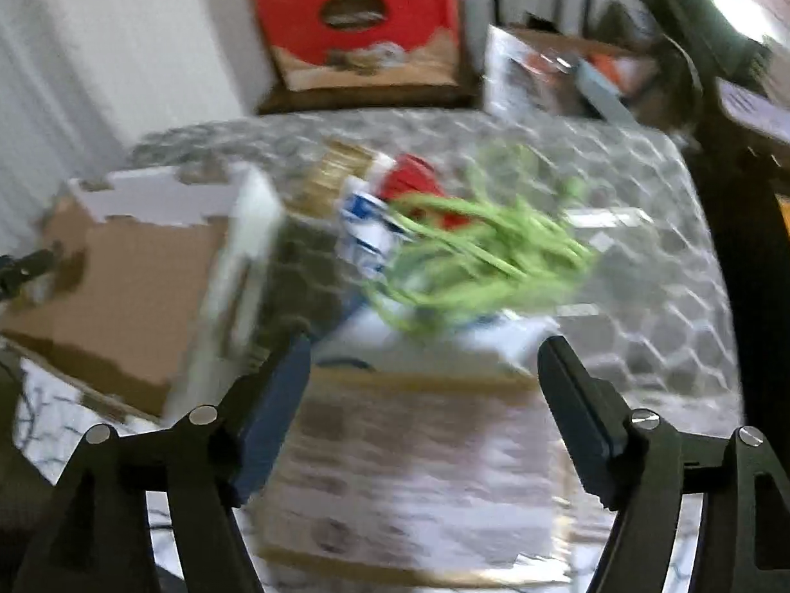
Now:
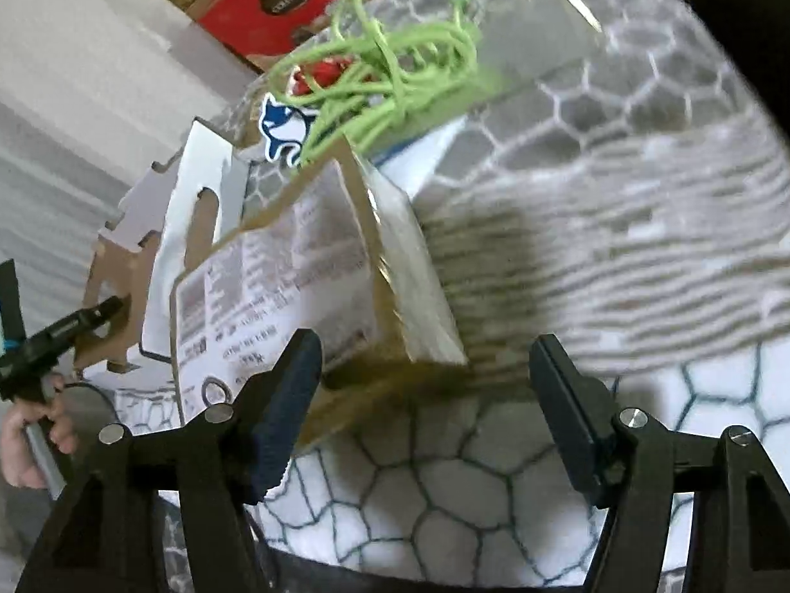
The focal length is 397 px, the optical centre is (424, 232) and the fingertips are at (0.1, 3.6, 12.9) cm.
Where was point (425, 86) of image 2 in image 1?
[535, 279]
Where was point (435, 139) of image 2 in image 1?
[520, 327]
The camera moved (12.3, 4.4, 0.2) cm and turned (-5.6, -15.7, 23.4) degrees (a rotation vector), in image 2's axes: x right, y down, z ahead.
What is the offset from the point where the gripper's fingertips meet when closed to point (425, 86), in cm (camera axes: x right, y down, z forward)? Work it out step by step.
Match in image 1: (535, 279)
Lens distortion: small
Corrected for the turn = (535, 279) rotated by (5.6, 15.7, -23.4) degrees = (665, 166)
Disparity in x = 665 − 425 = 240 px
Pixels from centre = 665 − 424 = 241 px
Depth = (focal length × move right − pixels from centre × move ahead) ÷ disparity = (397 × 12.3 − 241 × 0.2) ÷ 240 = (4883.1 − 48.2) ÷ 240 = 4834.9 ÷ 240 = 20.1 cm
Right of the camera ≈ 0.1 cm
Down from the camera ≈ -7.7 cm
Offset = (right, down, depth) − fingertips = (0.1, -7.7, 20.1) − (0.1, 3.6, 12.9) = (0.0, -11.3, 7.2) cm
Between the fingers? no
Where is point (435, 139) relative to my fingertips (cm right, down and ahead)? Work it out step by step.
Match in image 1: (520, 327)
Lens distortion: small
Corrected for the turn = (520, 327) rotated by (5.6, 15.7, -23.4) degrees = (668, 223)
Disparity in x = 668 − 435 = 233 px
Pixels from centre = 668 − 424 = 244 px
Depth = (focal length × move right − pixels from centre × move ahead) ÷ disparity = (397 × 12.3 − 244 × 0.2) ÷ 233 = (4883.1 − 48.8) ÷ 233 = 4834.3 ÷ 233 = 20.7 cm
Right of the camera = (x − centre x) × depth ÷ focal length = (435 − 424) × 20.7 ÷ 397 = 0.6 cm
Down from the camera = (y − centre y) × depth ÷ focal length = (139 − 232) × 20.7 ÷ 397 = -4.8 cm
Offset = (right, down, depth) − fingertips = (0.6, -4.8, 20.7) − (0.1, 3.6, 12.9) = (0.5, -8.4, 7.8) cm
Between the fingers? no
